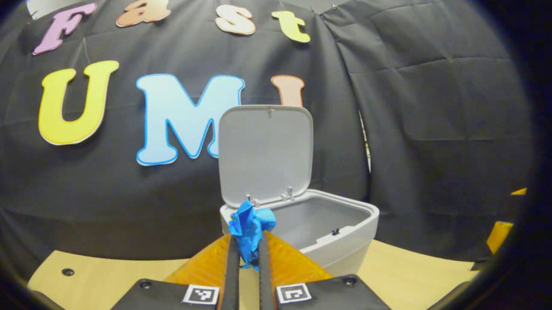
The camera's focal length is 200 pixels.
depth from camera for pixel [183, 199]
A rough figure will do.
0.55 m

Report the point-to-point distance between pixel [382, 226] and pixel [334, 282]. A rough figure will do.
0.89 m

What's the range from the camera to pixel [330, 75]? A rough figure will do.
0.93 m

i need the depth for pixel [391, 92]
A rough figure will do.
0.81 m

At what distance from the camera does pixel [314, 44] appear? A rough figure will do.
0.96 m

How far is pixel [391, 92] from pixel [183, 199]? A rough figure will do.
1.07 m

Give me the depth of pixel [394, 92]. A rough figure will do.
0.79 m

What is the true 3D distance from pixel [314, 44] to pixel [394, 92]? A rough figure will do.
0.56 m

